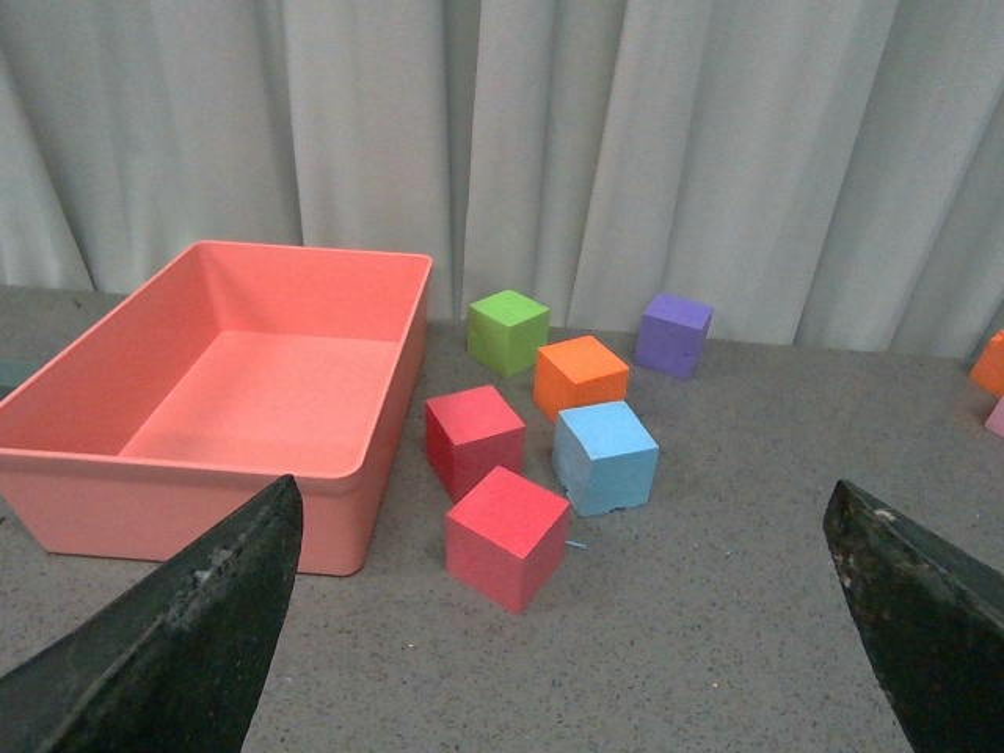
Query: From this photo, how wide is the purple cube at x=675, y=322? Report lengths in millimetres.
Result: 66 millimetres
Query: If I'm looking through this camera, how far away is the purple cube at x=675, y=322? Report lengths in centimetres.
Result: 63 centimetres
